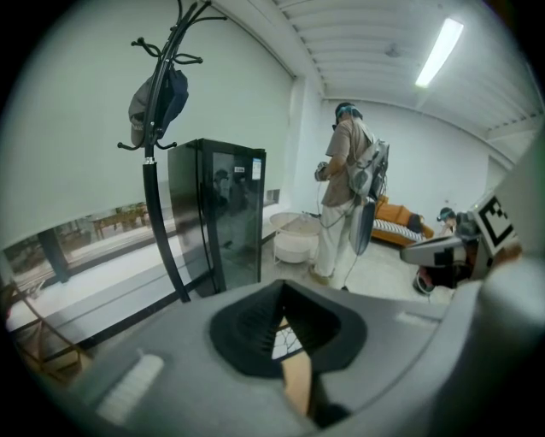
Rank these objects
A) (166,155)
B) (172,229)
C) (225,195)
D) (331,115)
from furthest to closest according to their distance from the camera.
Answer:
1. (331,115)
2. (172,229)
3. (166,155)
4. (225,195)

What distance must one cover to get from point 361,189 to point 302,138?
4.512 feet

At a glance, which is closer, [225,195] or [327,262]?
[225,195]

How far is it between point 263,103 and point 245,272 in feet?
5.262

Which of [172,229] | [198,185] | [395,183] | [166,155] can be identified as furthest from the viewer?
[395,183]

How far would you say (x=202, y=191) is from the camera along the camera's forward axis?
1.387ft

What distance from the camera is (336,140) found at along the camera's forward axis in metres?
0.695

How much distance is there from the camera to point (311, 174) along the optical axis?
2.286 meters

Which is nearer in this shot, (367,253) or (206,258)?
(206,258)

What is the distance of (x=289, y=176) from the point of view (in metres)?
1.819

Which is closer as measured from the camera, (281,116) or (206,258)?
(206,258)

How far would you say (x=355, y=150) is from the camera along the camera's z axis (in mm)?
684

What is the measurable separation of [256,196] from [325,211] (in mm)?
544

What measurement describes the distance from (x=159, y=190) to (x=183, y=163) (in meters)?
0.455

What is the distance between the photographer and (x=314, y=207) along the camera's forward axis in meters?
2.757

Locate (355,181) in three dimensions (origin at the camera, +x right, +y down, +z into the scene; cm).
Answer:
(52.1, -22.9, 70.3)

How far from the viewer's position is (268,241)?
5.554ft

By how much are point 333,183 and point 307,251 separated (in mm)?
729

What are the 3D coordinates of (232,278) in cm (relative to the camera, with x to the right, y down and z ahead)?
(-22.1, 33.2, 66.7)

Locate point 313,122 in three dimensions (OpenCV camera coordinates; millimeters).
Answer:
(698, -1640, 1831)

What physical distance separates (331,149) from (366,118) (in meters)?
2.165

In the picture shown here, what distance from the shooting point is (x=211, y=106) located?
0.729 metres

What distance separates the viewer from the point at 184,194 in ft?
1.632
